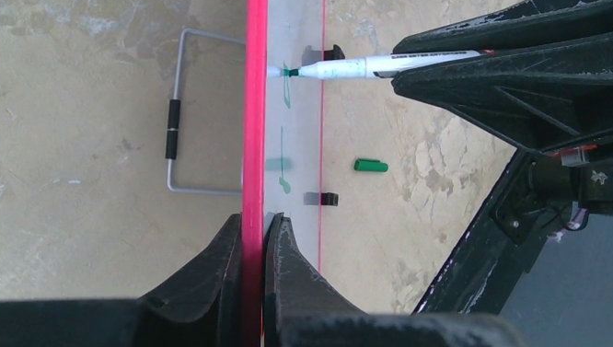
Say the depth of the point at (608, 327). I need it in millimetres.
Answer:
I'd estimate 663 mm.
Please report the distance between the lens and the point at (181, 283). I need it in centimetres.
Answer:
Roughly 8.4 cm.
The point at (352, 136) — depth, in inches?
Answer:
The point at (352, 136) sits about 17.8 in away.
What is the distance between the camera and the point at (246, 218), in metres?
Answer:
Estimated at 0.113 m.
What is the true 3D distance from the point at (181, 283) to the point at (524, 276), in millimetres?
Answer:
The distance is about 603 mm.
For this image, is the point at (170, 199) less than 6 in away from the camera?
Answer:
no
